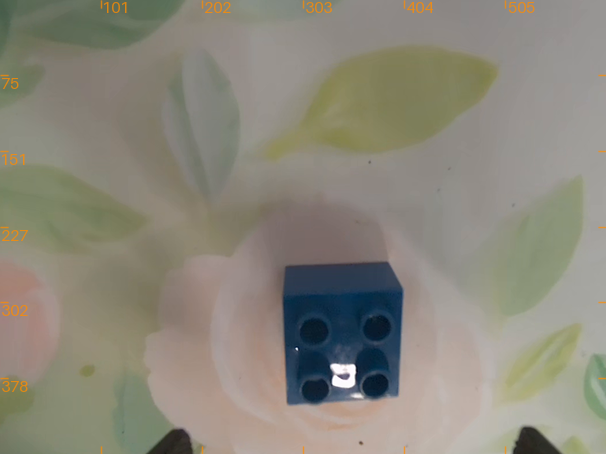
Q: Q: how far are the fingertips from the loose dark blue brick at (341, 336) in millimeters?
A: About 27 mm
